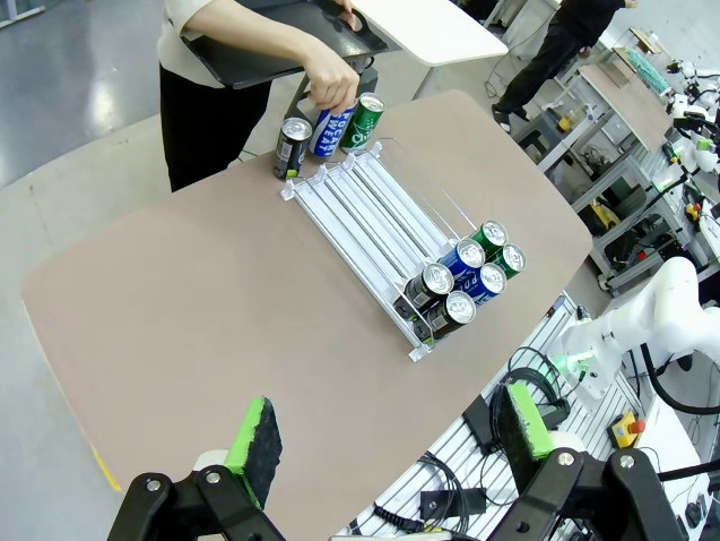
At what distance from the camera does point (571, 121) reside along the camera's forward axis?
2.488 m

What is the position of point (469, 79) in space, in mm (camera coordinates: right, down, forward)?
(900, -1566, 3037)

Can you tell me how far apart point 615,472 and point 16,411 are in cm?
167.0

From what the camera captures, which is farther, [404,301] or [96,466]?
[96,466]

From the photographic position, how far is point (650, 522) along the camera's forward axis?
6.3 centimetres

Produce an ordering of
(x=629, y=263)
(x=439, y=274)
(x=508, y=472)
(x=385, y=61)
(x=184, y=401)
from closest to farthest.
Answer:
1. (x=184, y=401)
2. (x=439, y=274)
3. (x=508, y=472)
4. (x=629, y=263)
5. (x=385, y=61)

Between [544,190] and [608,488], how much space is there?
107.3 centimetres

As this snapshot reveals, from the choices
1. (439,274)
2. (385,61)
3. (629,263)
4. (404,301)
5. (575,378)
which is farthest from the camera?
(385,61)

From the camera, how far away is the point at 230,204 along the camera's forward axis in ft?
2.219

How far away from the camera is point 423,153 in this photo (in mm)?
902

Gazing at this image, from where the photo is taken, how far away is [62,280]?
1.700 ft

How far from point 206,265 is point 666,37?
471.1 cm

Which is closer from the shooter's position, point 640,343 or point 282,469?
point 282,469

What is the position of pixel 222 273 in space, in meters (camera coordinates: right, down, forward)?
(-0.216, 0.004, 0.619)

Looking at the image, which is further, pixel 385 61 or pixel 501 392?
pixel 385 61

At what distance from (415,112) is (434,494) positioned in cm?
86.6

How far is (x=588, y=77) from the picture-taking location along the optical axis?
5.712ft

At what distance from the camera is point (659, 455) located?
870mm

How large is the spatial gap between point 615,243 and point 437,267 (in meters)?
2.455

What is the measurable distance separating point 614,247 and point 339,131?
2.491m

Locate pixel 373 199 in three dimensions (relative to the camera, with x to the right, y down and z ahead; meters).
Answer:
(0.026, -0.137, 0.783)

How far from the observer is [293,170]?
723 mm

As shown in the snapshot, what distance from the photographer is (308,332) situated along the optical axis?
2.061ft
